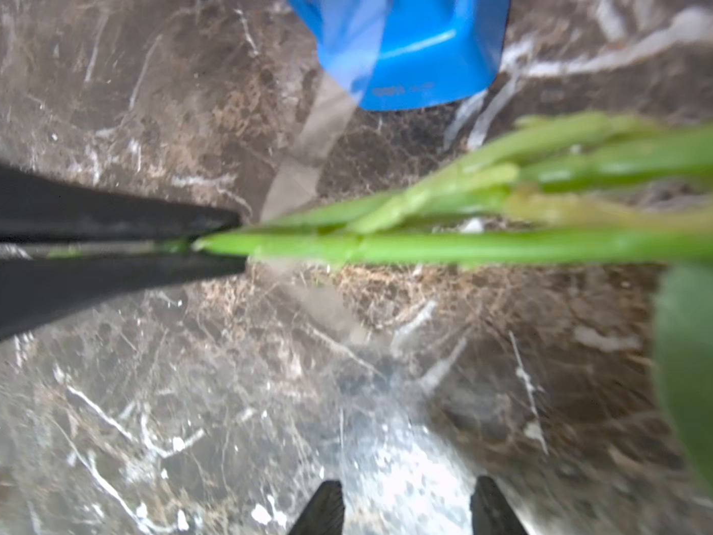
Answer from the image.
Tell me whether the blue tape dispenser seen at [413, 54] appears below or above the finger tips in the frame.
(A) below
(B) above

(B) above

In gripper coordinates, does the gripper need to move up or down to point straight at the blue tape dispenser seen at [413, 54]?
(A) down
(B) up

(B) up

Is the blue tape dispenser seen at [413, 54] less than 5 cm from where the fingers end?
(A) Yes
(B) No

(B) No

